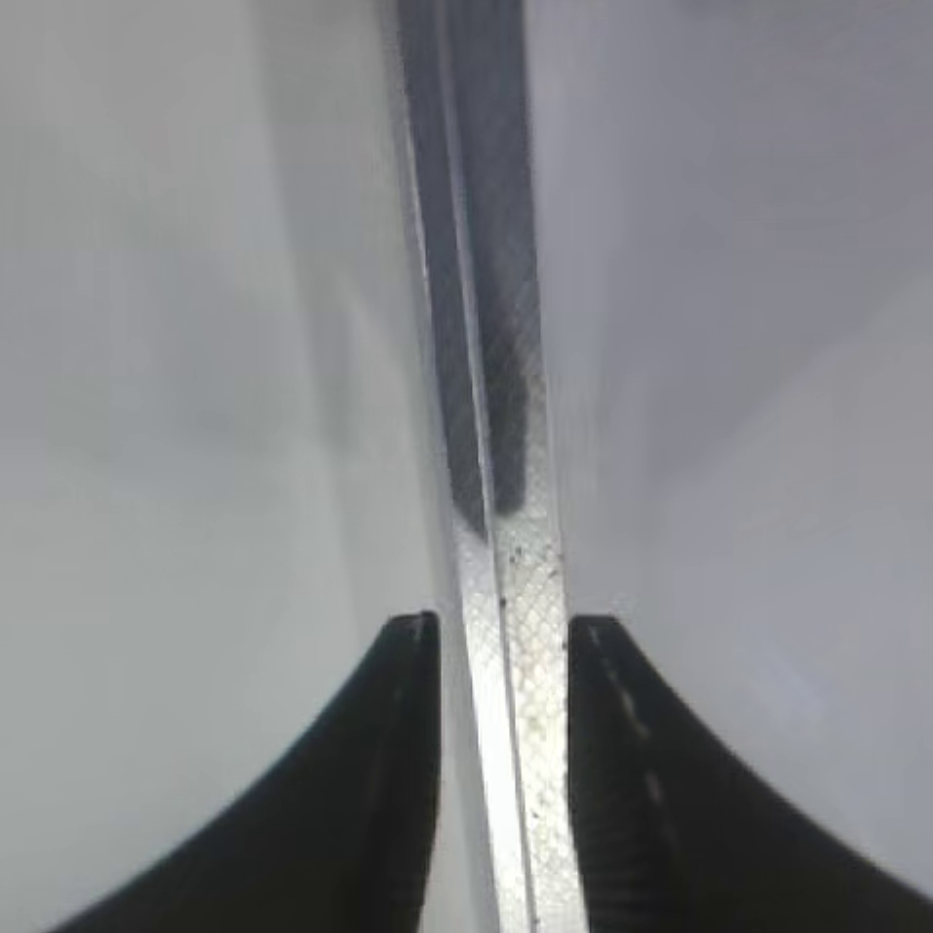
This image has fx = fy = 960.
Camera frame vertical offset sign from the gripper's centerline for the grey hatched strip at pixel x=459, y=47: up
the grey hatched strip at pixel x=459, y=47 offset left or right of the fingertips (cm; count left as positive): 0.6
lens-to-grey hatched strip at pixel x=459, y=47 distance (cm): 12.6
